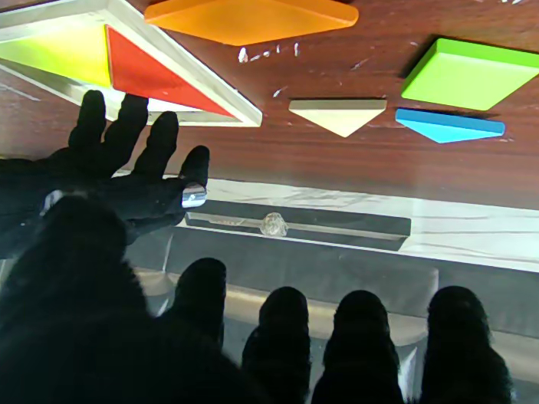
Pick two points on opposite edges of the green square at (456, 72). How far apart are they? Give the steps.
Physical span: about 5.1 cm
Opposite edges: (415, 66), (523, 84)
Span in the image = sqrt((523 - 415)^2 + (84 - 66)^2) = 109 px
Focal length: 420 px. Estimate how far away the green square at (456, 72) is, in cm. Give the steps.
Depth = focal length * physical span / span in the image = 420 * 5.1 / 109 = 19.7 cm
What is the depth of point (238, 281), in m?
0.673
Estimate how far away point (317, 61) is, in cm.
22.9
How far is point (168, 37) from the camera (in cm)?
22.9
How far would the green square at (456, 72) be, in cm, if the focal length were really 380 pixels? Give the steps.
Depth = focal length * physical span / span in the image = 380 * 5.1 / 109 = 17.8 cm
